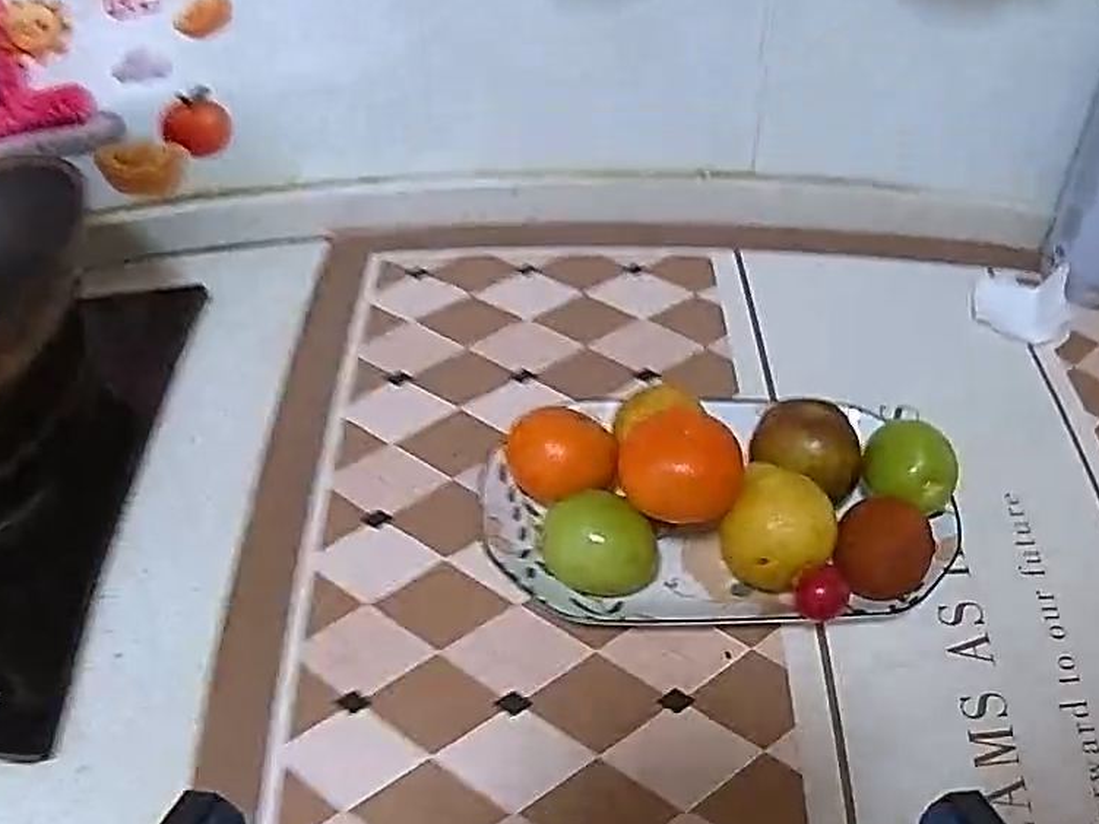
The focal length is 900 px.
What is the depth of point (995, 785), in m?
0.423
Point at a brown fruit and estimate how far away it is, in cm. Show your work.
Pixel: (807, 447)
Edge pixels: (761, 415), (861, 468)
Apparent span = √((861 − 761)² + (468 − 415)²) = 113 px
Real span ≈ 6.3 cm
Depth = focal length × real span / apparent span = 900 × 6.3 / 113 = 50.2 cm
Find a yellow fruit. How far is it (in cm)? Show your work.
Pixel: (778, 525)
Edge pixels: (761, 592), (794, 471)
Apparent span = √((794 − 761)² + (592 − 471)²) = 125 px
Real span ≈ 6.5 cm
Depth = focal length × real span / apparent span = 900 × 6.5 / 125 = 46.8 cm
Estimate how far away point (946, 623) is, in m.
0.483
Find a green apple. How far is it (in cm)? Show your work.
Pixel: (599, 539)
Edge pixels: (540, 544), (658, 544)
Apparent span = 658 − 540 = 118 px
Real span ≈ 6.0 cm
Depth = focal length × real span / apparent span = 900 × 6.0 / 118 = 45.8 cm
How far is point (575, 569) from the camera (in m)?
0.454
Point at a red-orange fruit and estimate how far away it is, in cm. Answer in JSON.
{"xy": [884, 547], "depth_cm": 44.5}
